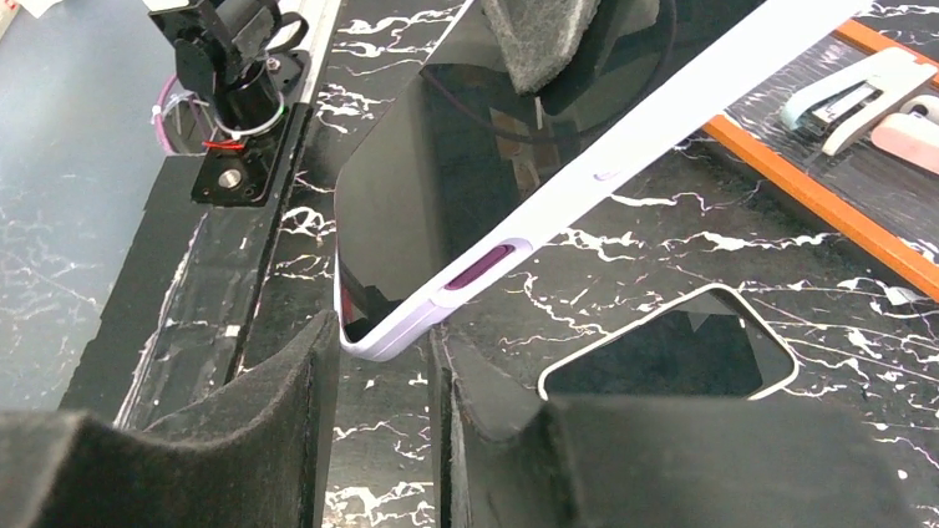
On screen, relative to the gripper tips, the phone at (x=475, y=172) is higher.
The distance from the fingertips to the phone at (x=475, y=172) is 0.053 m.
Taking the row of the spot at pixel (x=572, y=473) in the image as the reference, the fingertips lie above it.
